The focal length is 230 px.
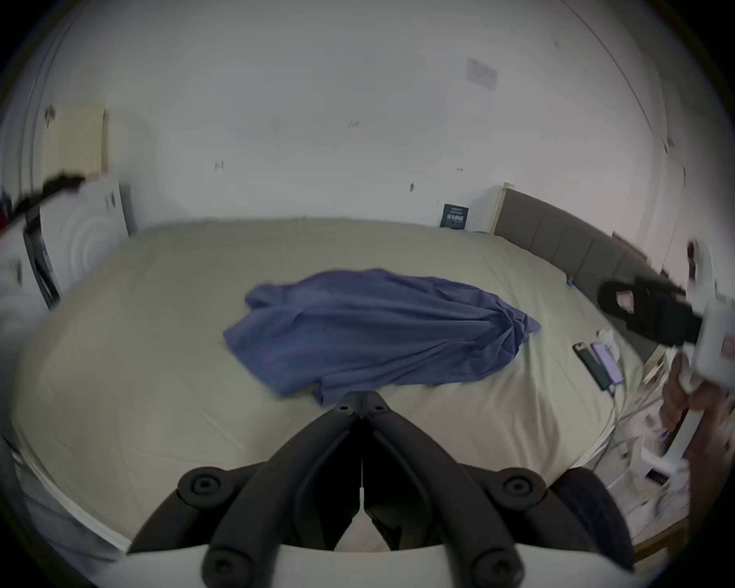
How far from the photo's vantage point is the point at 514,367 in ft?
1.222

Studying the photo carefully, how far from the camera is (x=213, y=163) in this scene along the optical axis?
0.798 metres

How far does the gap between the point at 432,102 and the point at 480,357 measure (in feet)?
3.922

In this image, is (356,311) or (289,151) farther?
(289,151)

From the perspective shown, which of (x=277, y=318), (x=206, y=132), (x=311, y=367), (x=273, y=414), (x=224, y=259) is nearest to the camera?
(x=273, y=414)

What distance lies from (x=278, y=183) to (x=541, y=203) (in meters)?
1.319

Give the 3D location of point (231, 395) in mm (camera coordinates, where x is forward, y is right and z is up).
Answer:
(256, -189, -141)

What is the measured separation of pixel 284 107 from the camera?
0.744 metres

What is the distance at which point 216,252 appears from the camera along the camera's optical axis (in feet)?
1.911

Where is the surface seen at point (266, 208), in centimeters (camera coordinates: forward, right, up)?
(98.9, -49.9, 42.6)

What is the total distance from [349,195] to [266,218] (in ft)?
1.429

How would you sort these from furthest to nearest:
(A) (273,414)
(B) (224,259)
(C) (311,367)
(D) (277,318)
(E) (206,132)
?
(E) (206,132) → (B) (224,259) → (D) (277,318) → (C) (311,367) → (A) (273,414)

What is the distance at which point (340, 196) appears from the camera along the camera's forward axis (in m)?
1.045

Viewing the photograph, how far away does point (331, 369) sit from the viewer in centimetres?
31.4

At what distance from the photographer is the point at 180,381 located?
0.245 meters

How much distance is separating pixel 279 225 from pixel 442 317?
73.1 cm

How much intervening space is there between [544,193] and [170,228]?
2.306 meters

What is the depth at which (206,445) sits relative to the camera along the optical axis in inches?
7.42

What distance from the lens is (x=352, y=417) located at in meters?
0.083

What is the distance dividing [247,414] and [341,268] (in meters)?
0.425

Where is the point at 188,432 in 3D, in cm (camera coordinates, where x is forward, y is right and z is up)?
(19.1, -23.0, -18.0)

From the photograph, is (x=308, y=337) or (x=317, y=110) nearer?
(x=308, y=337)
